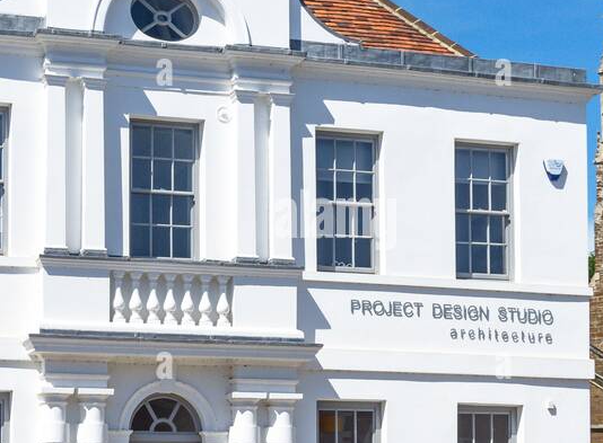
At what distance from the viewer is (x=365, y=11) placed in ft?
81.3

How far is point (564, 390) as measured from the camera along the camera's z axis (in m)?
23.3

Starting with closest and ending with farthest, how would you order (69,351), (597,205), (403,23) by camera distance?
(69,351) < (403,23) < (597,205)

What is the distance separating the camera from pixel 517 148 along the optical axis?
23534mm

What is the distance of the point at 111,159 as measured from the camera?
21.4m

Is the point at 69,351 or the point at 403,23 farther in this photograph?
the point at 403,23

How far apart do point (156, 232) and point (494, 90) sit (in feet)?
16.6

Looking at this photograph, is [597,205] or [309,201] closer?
[309,201]

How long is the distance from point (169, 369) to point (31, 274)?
2.01 m

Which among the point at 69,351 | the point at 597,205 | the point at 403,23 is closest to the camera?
the point at 69,351

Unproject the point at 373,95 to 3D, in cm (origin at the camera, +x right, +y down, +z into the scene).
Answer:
(94, -165, 2287)

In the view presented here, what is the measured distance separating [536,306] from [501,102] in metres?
2.78

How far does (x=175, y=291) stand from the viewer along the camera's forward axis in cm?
2139

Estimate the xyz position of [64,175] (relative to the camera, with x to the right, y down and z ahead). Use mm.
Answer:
(-2831, -553, 21022)

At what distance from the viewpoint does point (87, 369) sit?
20698 mm

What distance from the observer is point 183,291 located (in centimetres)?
2141

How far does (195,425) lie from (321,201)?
3.34m

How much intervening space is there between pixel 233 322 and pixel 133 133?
2652 mm

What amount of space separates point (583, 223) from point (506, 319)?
1.77 m

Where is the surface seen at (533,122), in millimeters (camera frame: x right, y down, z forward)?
(3129, -1339, 23571)

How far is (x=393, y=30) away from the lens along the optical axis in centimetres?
2454

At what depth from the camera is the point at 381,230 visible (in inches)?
895

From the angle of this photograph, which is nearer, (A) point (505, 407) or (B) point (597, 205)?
(A) point (505, 407)
